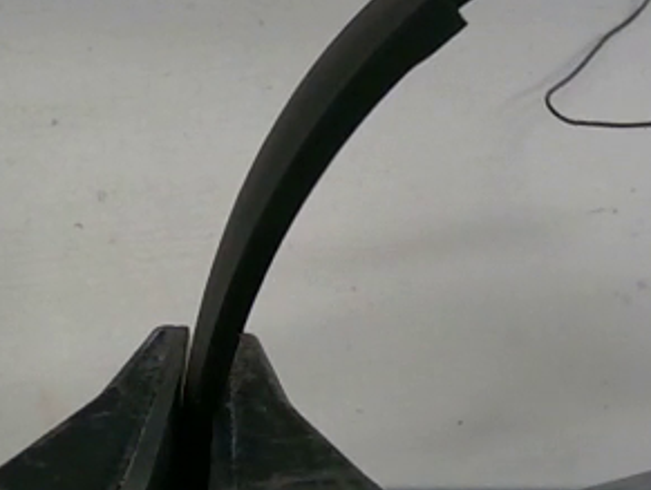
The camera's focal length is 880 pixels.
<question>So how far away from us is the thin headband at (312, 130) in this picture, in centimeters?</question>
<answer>Approx. 9.8 centimeters.</answer>
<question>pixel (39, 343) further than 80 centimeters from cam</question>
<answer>No.</answer>
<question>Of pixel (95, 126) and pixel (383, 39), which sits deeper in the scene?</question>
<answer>Pixel (95, 126).</answer>
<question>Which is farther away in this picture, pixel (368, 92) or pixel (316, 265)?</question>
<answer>Pixel (316, 265).</answer>
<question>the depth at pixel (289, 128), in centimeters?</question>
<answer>Approx. 10.3 centimeters.</answer>
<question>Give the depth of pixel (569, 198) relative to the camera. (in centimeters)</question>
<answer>Approx. 55.1 centimeters.</answer>
